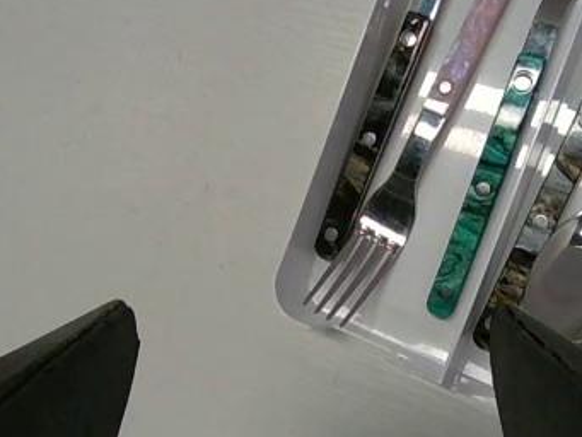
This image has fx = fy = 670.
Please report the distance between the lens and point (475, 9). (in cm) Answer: 28.3 centimetres.
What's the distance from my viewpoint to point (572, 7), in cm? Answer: 27.0 centimetres.
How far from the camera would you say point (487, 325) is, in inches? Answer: 10.8 inches.
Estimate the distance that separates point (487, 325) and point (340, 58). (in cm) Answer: 14.0 centimetres.
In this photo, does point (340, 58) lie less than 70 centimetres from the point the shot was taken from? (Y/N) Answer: Y.
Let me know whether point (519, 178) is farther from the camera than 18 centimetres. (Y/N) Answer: Y.
